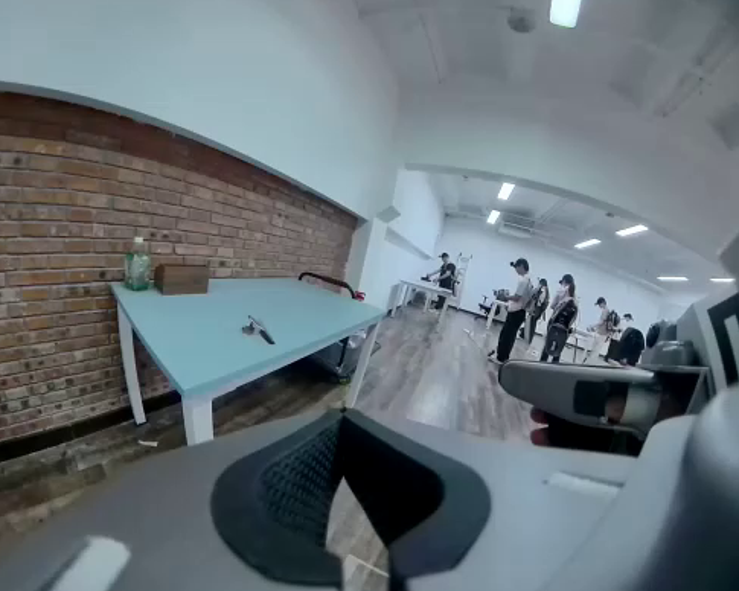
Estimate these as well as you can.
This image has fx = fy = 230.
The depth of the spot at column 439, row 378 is 2.4 m.
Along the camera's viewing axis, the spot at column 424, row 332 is 3.9 m out.
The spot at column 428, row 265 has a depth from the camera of 6.5 m.
